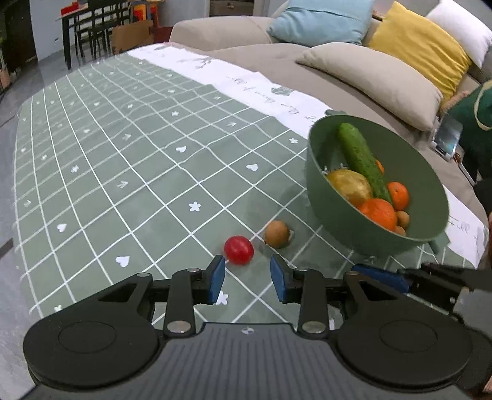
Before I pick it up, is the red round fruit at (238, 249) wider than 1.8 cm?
yes

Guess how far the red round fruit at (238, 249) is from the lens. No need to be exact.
Somewhere near 21 cm.

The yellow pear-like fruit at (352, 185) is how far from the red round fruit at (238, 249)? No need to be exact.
About 13 cm, straight-line.

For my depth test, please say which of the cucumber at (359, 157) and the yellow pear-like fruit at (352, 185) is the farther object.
Looks like the cucumber.

